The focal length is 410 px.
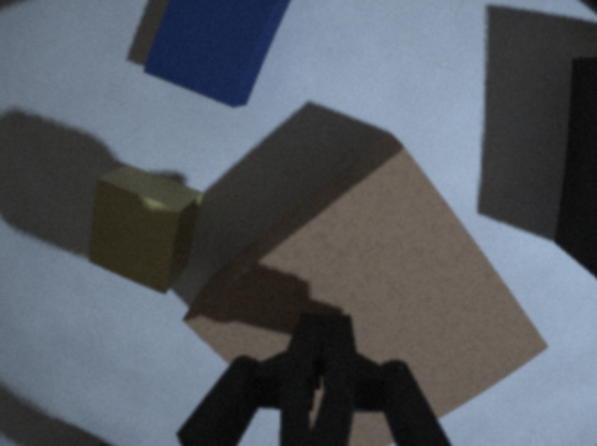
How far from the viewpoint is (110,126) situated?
0.568ft

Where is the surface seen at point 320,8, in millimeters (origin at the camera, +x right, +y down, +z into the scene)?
(6, -85, 147)

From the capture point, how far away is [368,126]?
0.527 ft

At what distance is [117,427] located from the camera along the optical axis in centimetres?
24.2

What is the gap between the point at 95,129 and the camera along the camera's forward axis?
0.174 m

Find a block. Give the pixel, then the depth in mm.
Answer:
(142,226), 157 mm

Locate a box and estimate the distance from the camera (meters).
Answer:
(377, 280), 0.140 meters

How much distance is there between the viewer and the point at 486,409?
8.05 inches

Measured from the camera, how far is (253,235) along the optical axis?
0.597 ft

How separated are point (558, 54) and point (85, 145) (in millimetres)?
221

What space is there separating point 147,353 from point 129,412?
6.1 cm

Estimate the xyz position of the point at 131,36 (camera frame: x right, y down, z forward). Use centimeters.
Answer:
(-7.7, -8.0, 15.9)

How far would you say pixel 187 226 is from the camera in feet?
0.557

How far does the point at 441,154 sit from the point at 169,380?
0.190 m

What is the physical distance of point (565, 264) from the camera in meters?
0.170

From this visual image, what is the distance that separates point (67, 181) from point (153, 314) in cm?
8.1
